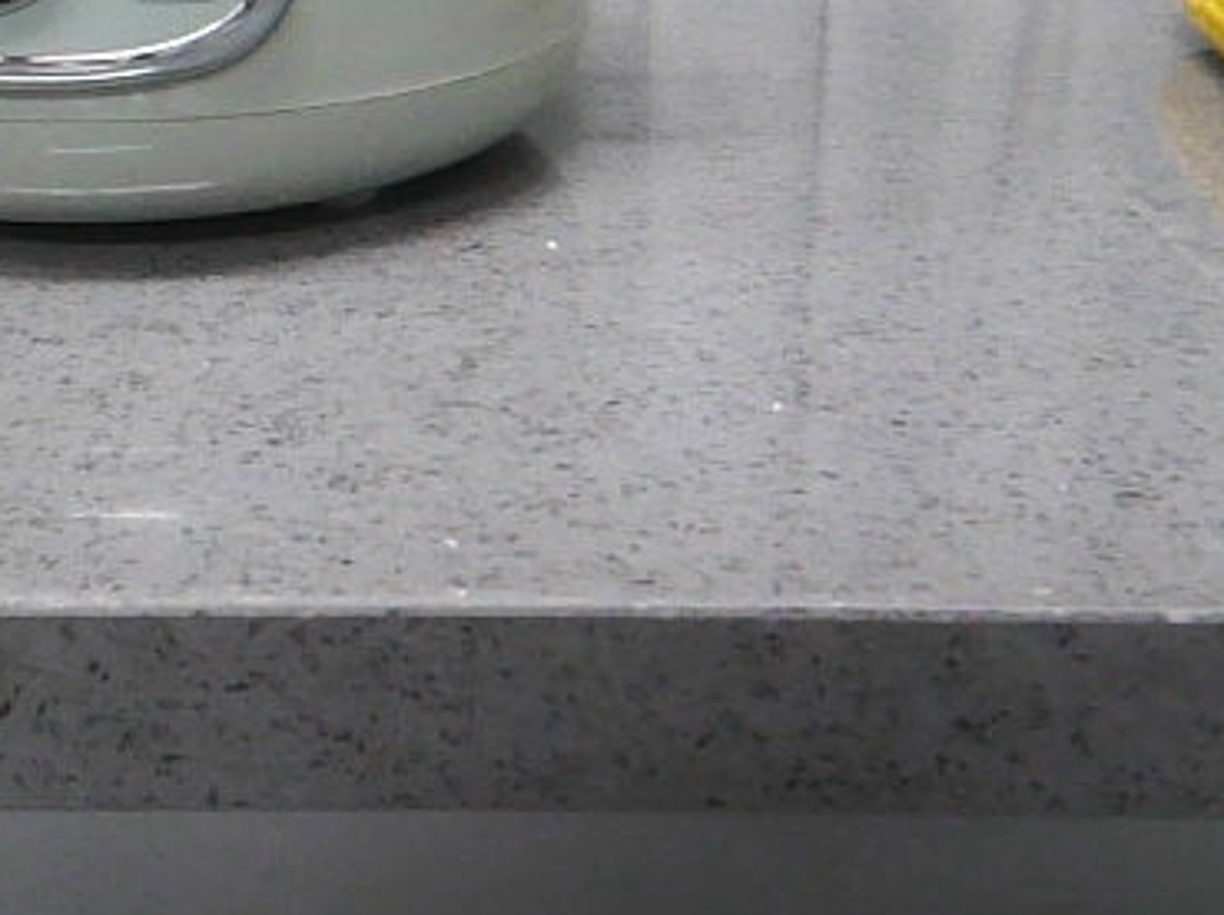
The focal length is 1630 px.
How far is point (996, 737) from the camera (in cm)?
25.8
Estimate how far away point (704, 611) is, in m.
0.251
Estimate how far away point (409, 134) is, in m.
0.381
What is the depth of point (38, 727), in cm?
25.9
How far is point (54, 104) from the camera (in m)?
0.348
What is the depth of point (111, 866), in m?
0.294
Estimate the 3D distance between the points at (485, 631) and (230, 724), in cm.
4.4
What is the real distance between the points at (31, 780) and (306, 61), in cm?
16.7
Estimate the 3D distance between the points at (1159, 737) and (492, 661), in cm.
10.6
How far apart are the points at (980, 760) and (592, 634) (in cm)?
6.7
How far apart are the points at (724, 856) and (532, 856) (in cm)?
3.5
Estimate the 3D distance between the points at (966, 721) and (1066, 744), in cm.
1.7
